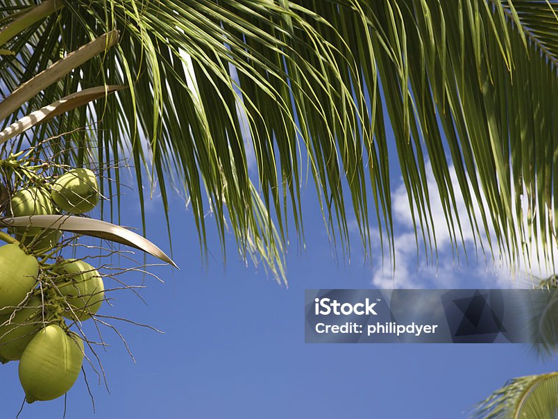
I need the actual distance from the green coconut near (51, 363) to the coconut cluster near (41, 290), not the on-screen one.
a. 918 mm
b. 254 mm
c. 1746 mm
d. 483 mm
b
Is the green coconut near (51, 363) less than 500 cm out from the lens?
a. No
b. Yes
b
